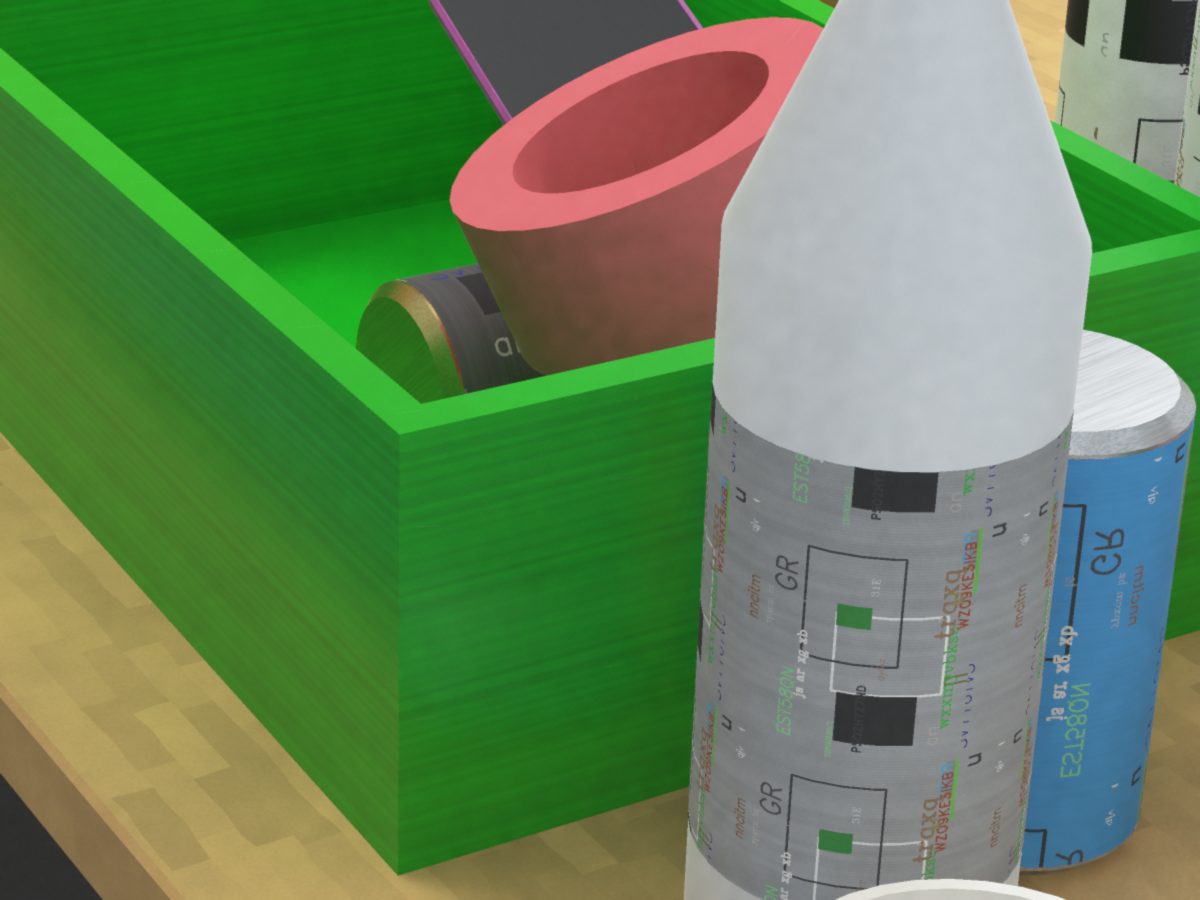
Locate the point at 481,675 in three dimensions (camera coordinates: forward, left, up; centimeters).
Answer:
(71.6, 2.8, -5.4)

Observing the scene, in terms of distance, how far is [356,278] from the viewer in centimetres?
103.9

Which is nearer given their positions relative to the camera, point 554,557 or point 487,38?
point 554,557

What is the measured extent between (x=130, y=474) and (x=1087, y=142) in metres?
0.286

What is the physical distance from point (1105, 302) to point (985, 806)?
17.8 cm

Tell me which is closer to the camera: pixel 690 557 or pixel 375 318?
pixel 690 557

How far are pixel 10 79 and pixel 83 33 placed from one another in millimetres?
137

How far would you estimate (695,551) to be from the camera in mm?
735

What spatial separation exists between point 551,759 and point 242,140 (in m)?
0.379

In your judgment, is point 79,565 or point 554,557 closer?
point 554,557

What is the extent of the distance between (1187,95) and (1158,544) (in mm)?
290

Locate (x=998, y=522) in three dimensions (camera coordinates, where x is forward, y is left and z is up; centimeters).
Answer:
(61.2, -8.1, -1.5)

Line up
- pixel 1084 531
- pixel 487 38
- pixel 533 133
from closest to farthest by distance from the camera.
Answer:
pixel 1084 531 → pixel 533 133 → pixel 487 38

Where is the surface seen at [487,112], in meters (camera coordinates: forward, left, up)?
(1.098, 0.041, 0.124)

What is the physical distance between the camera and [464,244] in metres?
1.068

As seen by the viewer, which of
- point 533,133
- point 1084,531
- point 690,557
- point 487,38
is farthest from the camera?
point 487,38

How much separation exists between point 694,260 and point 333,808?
0.168 m

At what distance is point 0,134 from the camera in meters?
0.872

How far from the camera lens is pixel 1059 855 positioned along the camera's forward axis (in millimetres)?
731

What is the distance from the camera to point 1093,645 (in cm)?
70.5

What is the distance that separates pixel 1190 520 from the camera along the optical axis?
82.6 centimetres

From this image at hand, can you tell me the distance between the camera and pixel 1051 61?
50.09 inches

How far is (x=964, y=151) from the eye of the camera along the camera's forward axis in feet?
1.912
